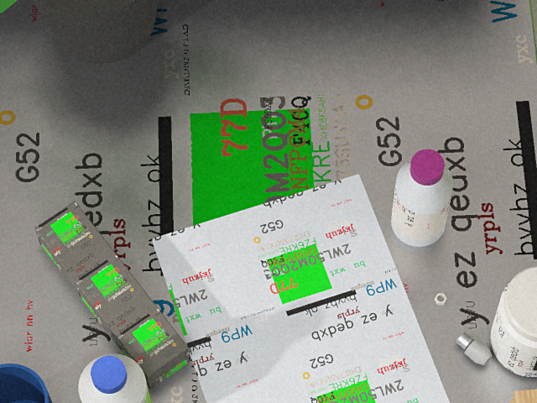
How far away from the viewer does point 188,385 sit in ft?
5.235

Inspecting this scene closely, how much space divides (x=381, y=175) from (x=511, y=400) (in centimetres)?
26.2

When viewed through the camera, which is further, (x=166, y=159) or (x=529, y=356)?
(x=166, y=159)

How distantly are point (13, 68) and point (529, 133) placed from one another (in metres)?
0.514

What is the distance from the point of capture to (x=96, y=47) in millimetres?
1691

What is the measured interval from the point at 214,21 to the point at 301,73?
0.106 meters

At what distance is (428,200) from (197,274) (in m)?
0.235

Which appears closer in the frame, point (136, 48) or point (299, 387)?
point (299, 387)

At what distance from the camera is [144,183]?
1.681 meters

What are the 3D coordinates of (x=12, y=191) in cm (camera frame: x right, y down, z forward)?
(-24.8, -0.9, 167.9)

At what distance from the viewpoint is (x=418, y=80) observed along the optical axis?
1723 millimetres

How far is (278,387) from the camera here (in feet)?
5.229

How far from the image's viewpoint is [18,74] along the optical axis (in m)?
1.732

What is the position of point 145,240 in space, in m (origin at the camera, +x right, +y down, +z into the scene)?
(-0.117, 0.037, 1.656)

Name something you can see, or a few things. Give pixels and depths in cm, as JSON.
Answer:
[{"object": "box", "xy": [112, 294], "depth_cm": 159.4}, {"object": "bottle", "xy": [421, 199], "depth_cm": 156.3}]

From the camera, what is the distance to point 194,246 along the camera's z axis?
1.653m

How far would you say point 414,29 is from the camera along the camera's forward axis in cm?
174.7

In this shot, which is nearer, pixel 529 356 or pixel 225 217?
pixel 529 356
